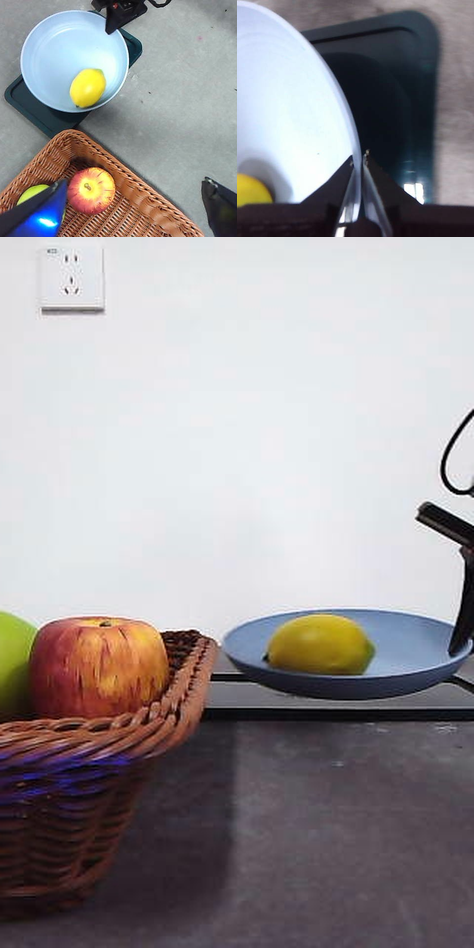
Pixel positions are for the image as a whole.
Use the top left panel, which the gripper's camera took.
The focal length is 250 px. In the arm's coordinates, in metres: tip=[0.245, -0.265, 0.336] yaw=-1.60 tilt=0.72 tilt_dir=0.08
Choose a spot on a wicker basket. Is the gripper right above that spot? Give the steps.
Wicker basket: at (119, 236)
Going straight down, the gripper lands at: (153, 215)
Offset right in the image ≈ -0.057 m
Offset up in the image ≈ -0.031 m
Image right, in the arm's axes = (cos(yaw), sin(yaw)) = (cos(-1.60), sin(-1.60)) = (-0.029, -1.000)
Image up, in the arm's axes = (-sin(yaw), cos(yaw)) = (1.000, -0.029)
Move = offset right · image right + offset up · image up = -0.057 · (-0.029, -1.000) + (-0.031) · (1.000, -0.029) = (-0.029, 0.058) m
Goal = tip + move = (0.245, -0.265) + (-0.029, 0.058) = (0.216, -0.207) m
Length of the move = √((-0.029)² + 0.058²) = 0.065 m
Lined up (within 0.02 m)? 0.065 ≥ 0.02, so no
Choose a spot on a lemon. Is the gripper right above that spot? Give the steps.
Lemon: at (87, 87)
Going straight down, the gripper lands at: (153, 215)
Offset right in the image ≈ -0.107 m
Offset up in the image ≈ 0.216 m
Image right, in the arm's axes = (cos(yaw), sin(yaw)) = (cos(-1.60), sin(-1.60)) = (-0.029, -1.000)
Image up, in the arm's axes = (-sin(yaw), cos(yaw)) = (1.000, -0.029)
Move = offset right · image right + offset up · image up = -0.107 · (-0.029, -1.000) + 0.216 · (1.000, -0.029) = (0.219, 0.101) m
Goal = tip + move = (0.245, -0.265) + (0.219, 0.101) = (0.464, -0.164) m
Length of the move = √(0.219² + 0.101²) = 0.241 m
Lined up (within 0.02 m)? 0.241 ≥ 0.02, so no
